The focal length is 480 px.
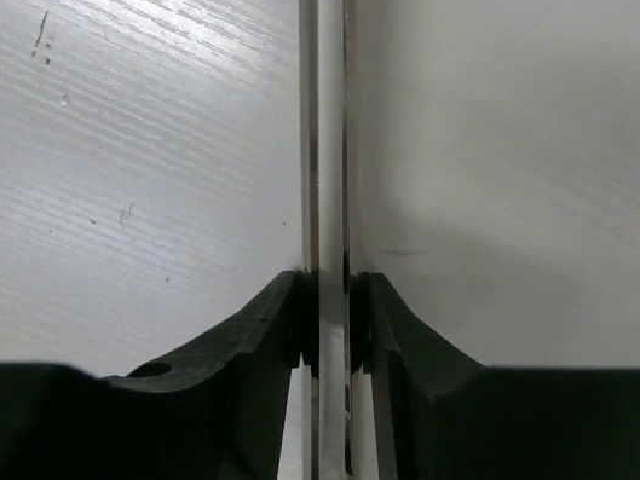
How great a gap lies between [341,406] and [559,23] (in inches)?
4.91

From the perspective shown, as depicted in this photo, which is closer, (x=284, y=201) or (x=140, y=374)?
(x=140, y=374)

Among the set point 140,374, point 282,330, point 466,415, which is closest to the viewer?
point 466,415

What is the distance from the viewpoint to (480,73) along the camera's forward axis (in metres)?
0.13

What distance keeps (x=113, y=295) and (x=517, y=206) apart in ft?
0.43

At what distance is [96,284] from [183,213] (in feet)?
0.13

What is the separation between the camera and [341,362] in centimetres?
14.1

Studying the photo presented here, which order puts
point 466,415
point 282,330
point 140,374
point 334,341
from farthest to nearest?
point 334,341
point 282,330
point 140,374
point 466,415

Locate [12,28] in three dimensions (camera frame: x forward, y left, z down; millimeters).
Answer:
(137, 87, -60)

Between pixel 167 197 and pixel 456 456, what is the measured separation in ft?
0.42

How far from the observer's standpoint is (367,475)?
173mm

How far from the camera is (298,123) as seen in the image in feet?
0.45

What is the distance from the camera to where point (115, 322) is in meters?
0.16

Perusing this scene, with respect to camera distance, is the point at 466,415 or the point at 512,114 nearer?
the point at 466,415

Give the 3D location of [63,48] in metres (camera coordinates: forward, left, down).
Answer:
(0.137, 0.073, -0.055)

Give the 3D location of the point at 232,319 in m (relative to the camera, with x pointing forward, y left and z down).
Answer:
(0.106, 0.019, 0.017)

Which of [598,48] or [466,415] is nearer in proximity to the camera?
[466,415]

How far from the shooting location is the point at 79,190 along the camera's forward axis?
151mm

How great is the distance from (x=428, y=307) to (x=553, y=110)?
70mm

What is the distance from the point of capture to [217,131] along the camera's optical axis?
0.461ft

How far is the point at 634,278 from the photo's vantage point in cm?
14.2

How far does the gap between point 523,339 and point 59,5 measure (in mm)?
171

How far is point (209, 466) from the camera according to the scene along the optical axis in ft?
0.21
